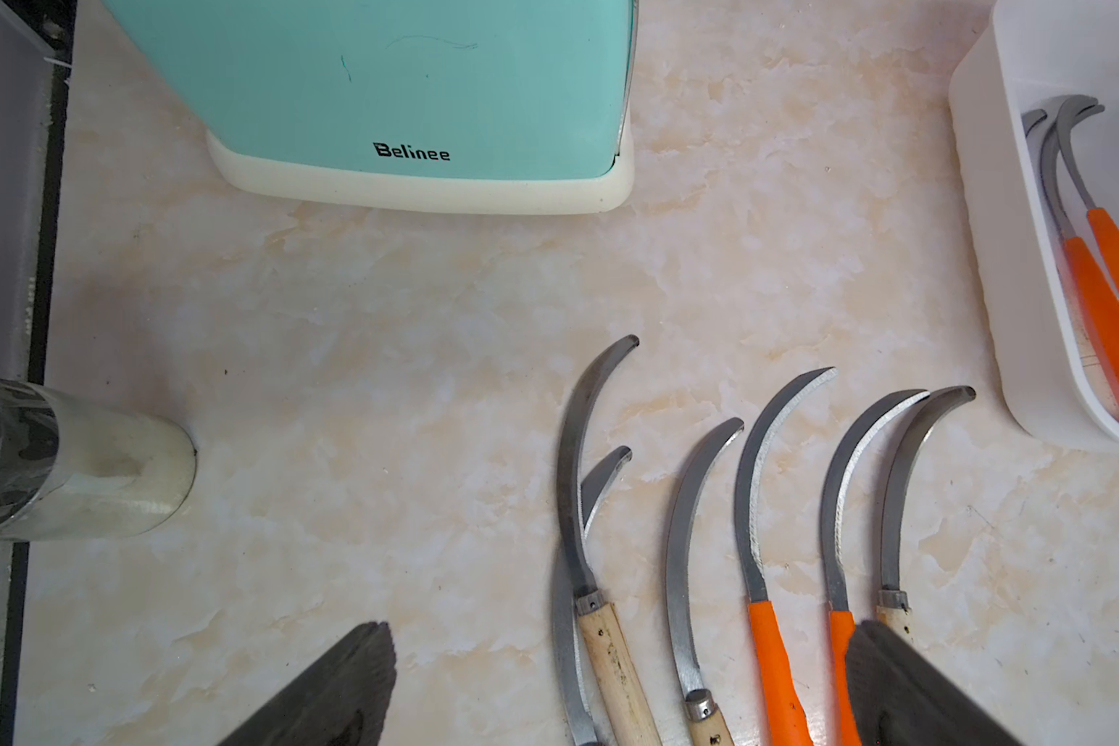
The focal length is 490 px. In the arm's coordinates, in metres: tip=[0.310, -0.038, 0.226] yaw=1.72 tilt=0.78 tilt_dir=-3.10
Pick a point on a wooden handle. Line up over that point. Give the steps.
Wooden handle: at (630, 717)
Going straight down, the gripper lands at: (577, 575)
Offset right in the picture ~ 0.029 m
Offset up in the picture ~ -0.067 m
Picture right, in the arm's axes = (cos(yaw), sin(yaw)) = (cos(1.72), sin(1.72)) = (-0.149, 0.989)
Picture up, in the arm's axes = (-sin(yaw), cos(yaw)) = (-0.989, -0.149)
Move = offset right * picture right + offset up * picture up = 0.029 * (-0.149, 0.989) + (-0.067) * (-0.989, -0.149) = (0.062, 0.039) m
Target = tip + move = (0.310, -0.038) + (0.062, 0.039) = (0.372, 0.001) m
Length of the move = sqrt(0.062**2 + 0.039**2) = 0.073 m
Already lined up (within 0.02 m)? 0.073 >= 0.02, so no
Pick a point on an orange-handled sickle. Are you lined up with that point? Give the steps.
Orange-handled sickle: at (790, 744)
Going straight down, the gripper lands at: (577, 575)
Offset right in the picture ~ 0.123 m
Offset up in the picture ~ -0.086 m
Picture right, in the arm's axes = (cos(yaw), sin(yaw)) = (cos(1.72), sin(1.72)) = (-0.149, 0.989)
Picture up, in the arm's axes = (-sin(yaw), cos(yaw)) = (-0.989, -0.149)
Move = offset right * picture right + offset up * picture up = 0.123 * (-0.149, 0.989) + (-0.086) * (-0.989, -0.149) = (0.067, 0.134) m
Target = tip + move = (0.310, -0.038) + (0.067, 0.134) = (0.377, 0.096) m
Length of the move = sqrt(0.067**2 + 0.134**2) = 0.150 m
Lined up (within 0.02 m)? 0.150 >= 0.02, so no
